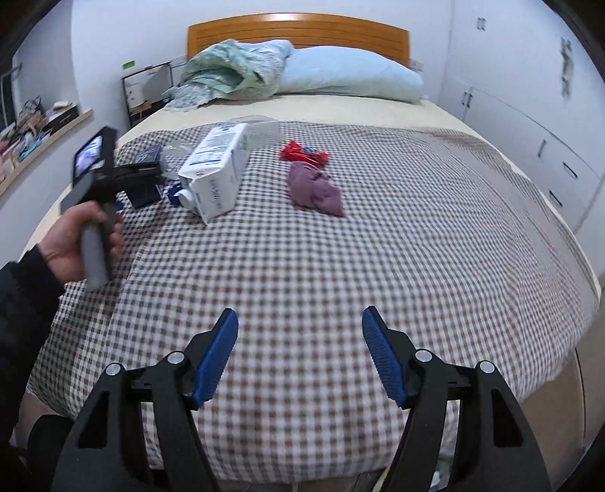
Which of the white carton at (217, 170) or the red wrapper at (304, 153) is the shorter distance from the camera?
the white carton
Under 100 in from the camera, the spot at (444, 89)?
yes
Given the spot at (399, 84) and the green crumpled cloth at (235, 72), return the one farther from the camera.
the spot at (399, 84)
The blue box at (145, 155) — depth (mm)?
343 mm
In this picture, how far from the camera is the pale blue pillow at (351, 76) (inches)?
36.1 in
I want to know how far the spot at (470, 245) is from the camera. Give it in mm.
306 mm
